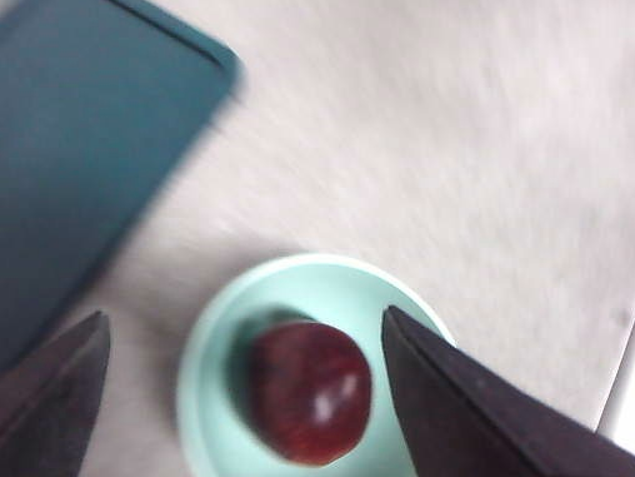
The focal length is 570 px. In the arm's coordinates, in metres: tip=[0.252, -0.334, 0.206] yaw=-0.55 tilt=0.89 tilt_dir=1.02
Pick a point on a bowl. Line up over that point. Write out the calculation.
Bowl: at (209, 388)
Where the gripper would land: (251, 425)
Error right in the image ≈ -0.020 m
Error up in the image ≈ 0.019 m
Image right, in the arm's axes = (cos(yaw), sin(yaw)) = (cos(-0.55), sin(-0.55)) = (0.853, -0.523)
Image up, in the arm's axes = (-sin(yaw), cos(yaw)) = (0.523, 0.853)
Move = error right × image right + error up × image up = -0.020 × (0.853, -0.523) + 0.019 × (0.523, 0.853) = (-0.007, 0.027) m
Target = tip + move = (0.252, -0.334) + (-0.007, 0.027) = (0.245, -0.307) m
Length of the move = √((-0.007)² + 0.027²) = 0.028 m
Lined up already (within 0.02 m)? 0.028 ≥ 0.02, so no
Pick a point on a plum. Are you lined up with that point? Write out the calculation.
Plum: at (313, 391)
Where the gripper would land: (251, 425)
Error right in the image ≈ 0.025 m
Error up in the image ≈ 0.009 m
Image right, in the arm's axes = (cos(yaw), sin(yaw)) = (cos(-0.55), sin(-0.55)) = (0.853, -0.523)
Image up, in the arm's axes = (-sin(yaw), cos(yaw)) = (0.523, 0.853)
Move = error right × image right + error up × image up = 0.025 × (0.853, -0.523) + 0.009 × (0.523, 0.853) = (0.026, -0.005) m
Target = tip + move = (0.252, -0.334) + (0.026, -0.005) = (0.278, -0.339) m
Length of the move = √(0.026² + (-0.005)²) = 0.026 m
Lined up (within 0.02 m)? 0.026 ≥ 0.02, so no
